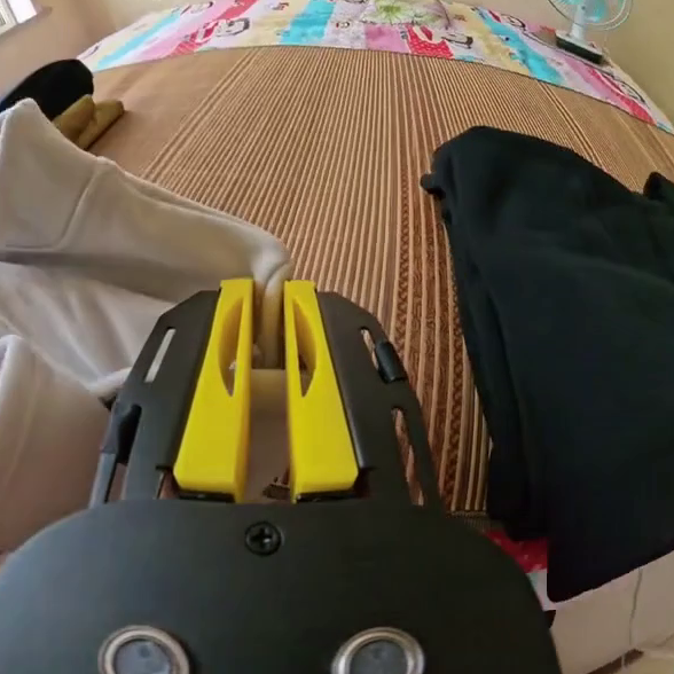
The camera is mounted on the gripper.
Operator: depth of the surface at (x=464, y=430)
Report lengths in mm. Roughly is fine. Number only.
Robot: 272
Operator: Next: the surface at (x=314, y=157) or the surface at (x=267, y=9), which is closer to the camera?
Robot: surface at (x=314, y=157)
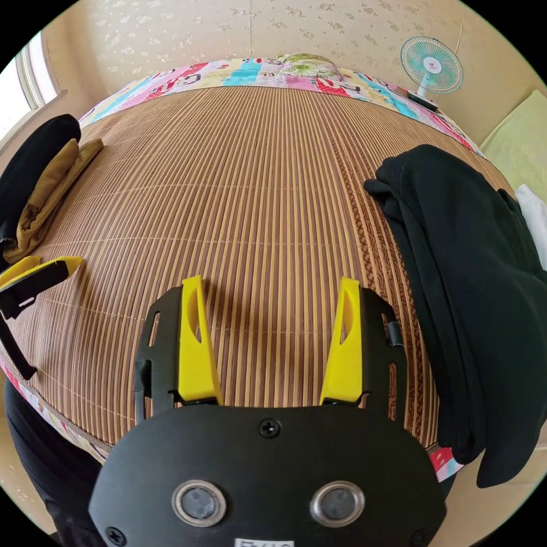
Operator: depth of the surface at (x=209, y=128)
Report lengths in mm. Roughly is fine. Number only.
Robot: 312
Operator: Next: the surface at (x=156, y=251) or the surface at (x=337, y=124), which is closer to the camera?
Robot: surface at (x=156, y=251)
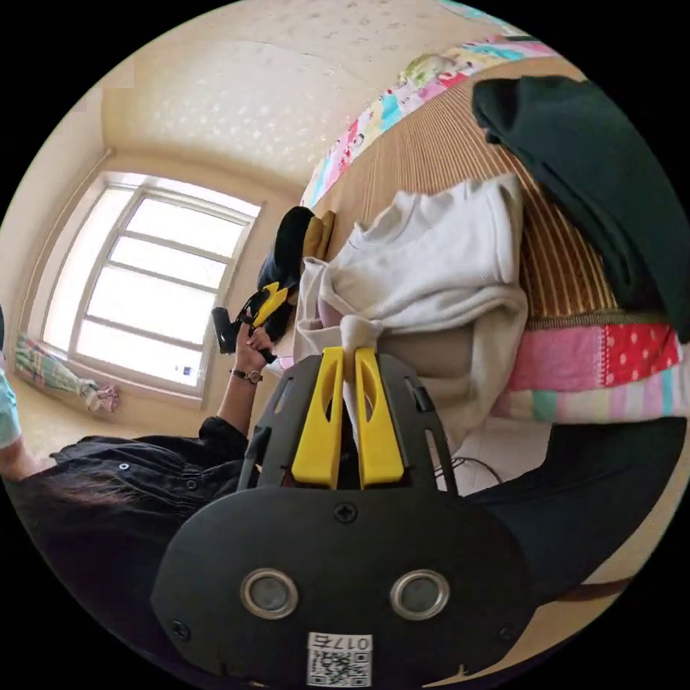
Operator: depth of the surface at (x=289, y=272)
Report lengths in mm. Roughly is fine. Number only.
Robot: 686
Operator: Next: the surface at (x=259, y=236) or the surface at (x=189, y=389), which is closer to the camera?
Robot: surface at (x=189, y=389)
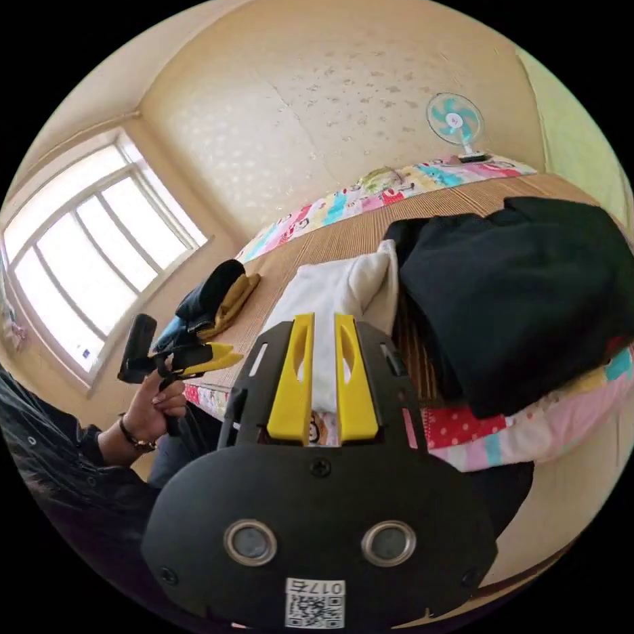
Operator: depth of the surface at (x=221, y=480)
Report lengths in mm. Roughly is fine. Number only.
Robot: 37
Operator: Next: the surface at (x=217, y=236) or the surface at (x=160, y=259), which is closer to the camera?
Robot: surface at (x=160, y=259)
